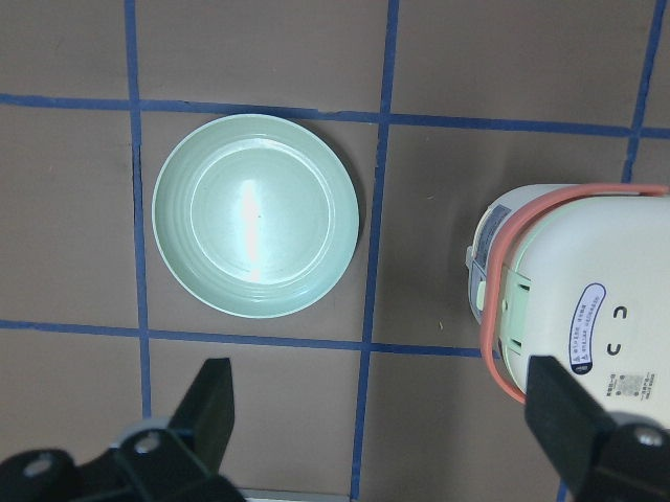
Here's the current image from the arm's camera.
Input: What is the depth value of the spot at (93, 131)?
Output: I'd say 48.0 centimetres.
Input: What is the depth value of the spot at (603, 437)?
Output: I'd say 10.8 centimetres.
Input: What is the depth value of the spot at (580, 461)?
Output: I'd say 11.5 centimetres.
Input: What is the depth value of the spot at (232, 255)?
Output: I'd say 49.6 centimetres.
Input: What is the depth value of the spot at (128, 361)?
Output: I'd say 52.2 centimetres.
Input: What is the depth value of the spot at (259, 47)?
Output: I'd say 46.3 centimetres.
